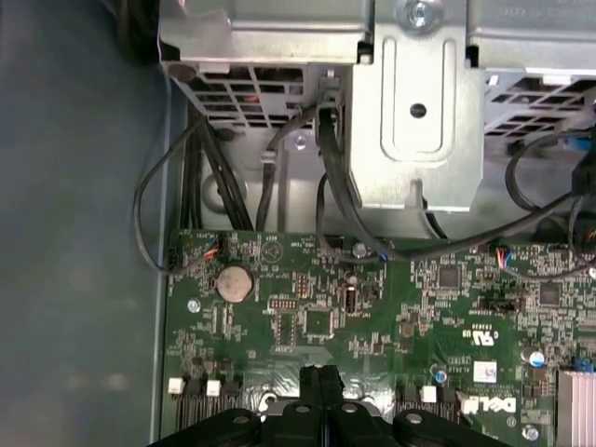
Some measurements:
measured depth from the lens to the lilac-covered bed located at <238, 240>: Not in view.
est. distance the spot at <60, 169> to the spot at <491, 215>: 0.224 metres.
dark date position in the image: Dark date not found.
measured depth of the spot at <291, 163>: 0.229 metres.
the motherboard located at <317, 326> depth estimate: 0.212 metres.
